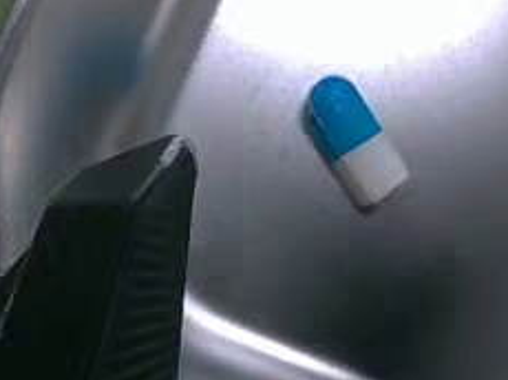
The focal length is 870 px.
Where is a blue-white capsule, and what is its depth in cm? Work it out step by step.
Location: (345, 131)
Edges: (315, 83), (387, 195)
Size in the image = sqrt((387 - 315)^2 + (195 - 83)^2) = 133 px
True size ≈ 1.9 cm
Distance from the camera = focal length * true size / size in the image = 870 * 1.9 / 133 = 12.4 cm
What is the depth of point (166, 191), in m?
0.10
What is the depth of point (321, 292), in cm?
12.1
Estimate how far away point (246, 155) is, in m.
0.12
